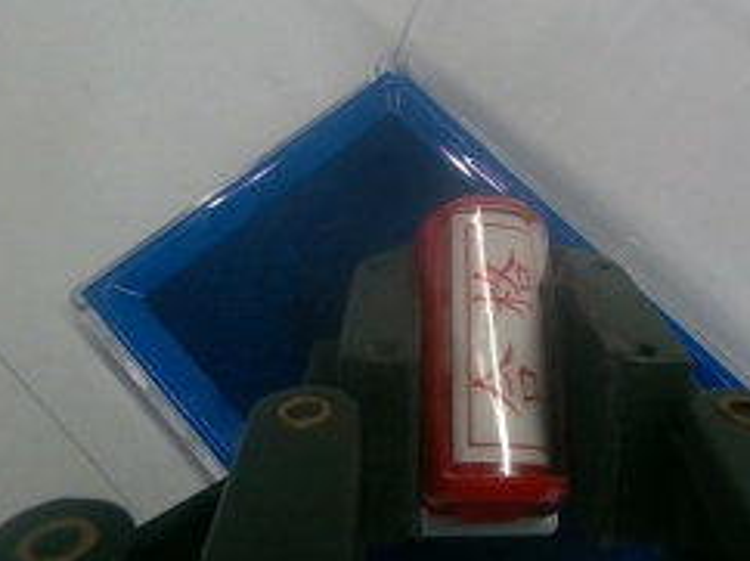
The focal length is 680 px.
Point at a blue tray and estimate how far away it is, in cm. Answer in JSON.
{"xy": [218, 305], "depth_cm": 13.0}
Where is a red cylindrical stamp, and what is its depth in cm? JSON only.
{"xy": [494, 481], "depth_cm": 7.8}
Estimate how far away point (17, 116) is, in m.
0.16
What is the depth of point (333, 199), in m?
0.14
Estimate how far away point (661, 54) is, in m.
0.18
